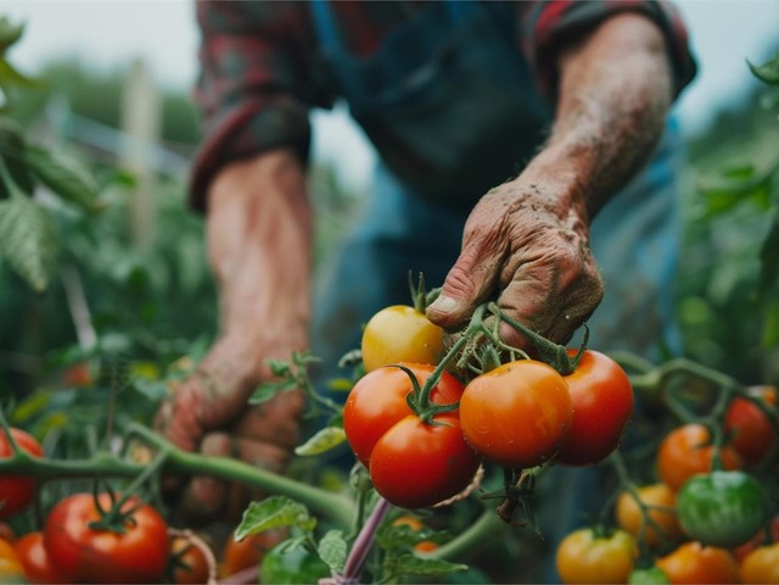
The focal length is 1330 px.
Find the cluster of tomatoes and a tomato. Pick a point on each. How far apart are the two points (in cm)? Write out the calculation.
Cluster of tomatoes: pixel (472, 411), depth ≈ 68.2 cm
Tomato: pixel (388, 404), depth ≈ 71.4 cm
Difference across the image ≈ 4.3 cm
Depth difference = 71.4 − 68.2 = 3.2 cm
Straight-line distance = √(difference across the image² + depth difference²) = √(4.3² + 3.2²) = 5.4 cm
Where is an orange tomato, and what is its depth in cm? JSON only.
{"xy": [690, 455], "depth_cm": 96.3}
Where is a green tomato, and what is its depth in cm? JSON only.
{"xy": [722, 508], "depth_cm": 88.4}
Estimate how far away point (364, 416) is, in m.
0.72
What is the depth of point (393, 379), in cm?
72.0
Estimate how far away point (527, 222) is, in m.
0.75
